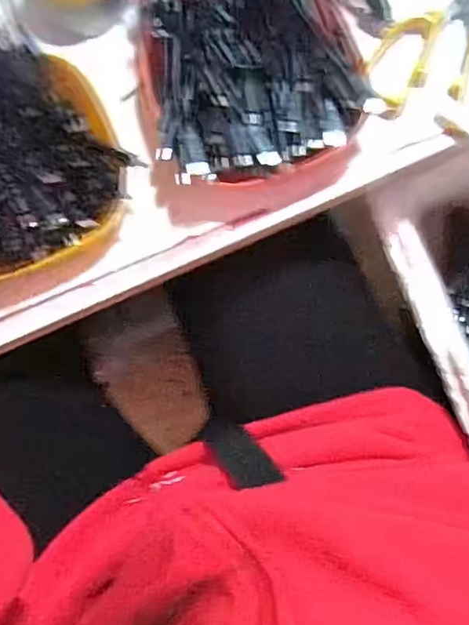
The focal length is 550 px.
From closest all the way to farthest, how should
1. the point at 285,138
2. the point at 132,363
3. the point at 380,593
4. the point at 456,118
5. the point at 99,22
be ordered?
the point at 380,593 → the point at 285,138 → the point at 456,118 → the point at 99,22 → the point at 132,363

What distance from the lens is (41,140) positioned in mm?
370

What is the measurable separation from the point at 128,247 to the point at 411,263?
222 millimetres

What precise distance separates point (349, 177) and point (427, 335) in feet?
0.48

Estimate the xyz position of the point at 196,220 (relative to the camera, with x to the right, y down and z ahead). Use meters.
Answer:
(-0.024, -0.061, 0.393)

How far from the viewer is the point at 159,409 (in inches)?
20.16

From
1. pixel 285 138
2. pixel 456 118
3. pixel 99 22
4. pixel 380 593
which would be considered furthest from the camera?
pixel 99 22

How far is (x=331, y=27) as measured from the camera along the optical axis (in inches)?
15.11

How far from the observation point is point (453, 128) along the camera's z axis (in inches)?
15.13

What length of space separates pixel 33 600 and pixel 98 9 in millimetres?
415

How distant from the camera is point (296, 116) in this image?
35.3cm

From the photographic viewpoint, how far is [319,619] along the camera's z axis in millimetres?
234

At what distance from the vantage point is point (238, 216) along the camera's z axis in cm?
38.6

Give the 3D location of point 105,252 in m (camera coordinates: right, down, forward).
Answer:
(-0.084, -0.038, 0.391)

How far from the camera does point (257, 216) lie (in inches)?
15.31

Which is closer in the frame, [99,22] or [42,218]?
[42,218]

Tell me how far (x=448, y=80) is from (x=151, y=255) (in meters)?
0.24

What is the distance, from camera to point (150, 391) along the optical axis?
51.1 centimetres

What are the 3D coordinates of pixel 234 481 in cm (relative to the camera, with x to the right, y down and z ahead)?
(0.0, 11.9, 37.5)

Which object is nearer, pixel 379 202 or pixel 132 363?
pixel 379 202

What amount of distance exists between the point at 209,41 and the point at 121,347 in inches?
9.93

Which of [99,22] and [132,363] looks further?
[132,363]
